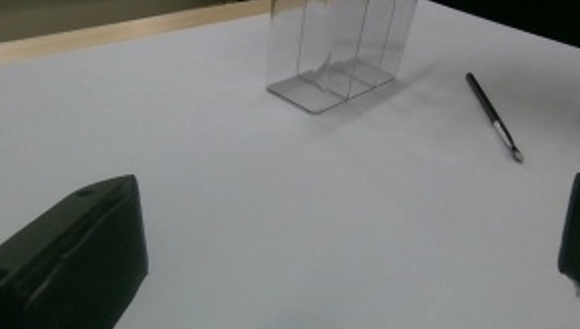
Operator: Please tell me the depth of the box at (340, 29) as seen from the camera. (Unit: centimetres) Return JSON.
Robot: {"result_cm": 31}
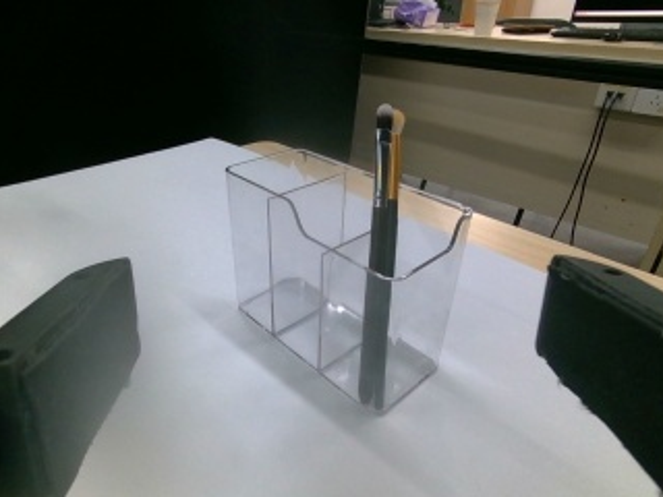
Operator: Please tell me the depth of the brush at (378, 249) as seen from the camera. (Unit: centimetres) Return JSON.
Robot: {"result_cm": 24}
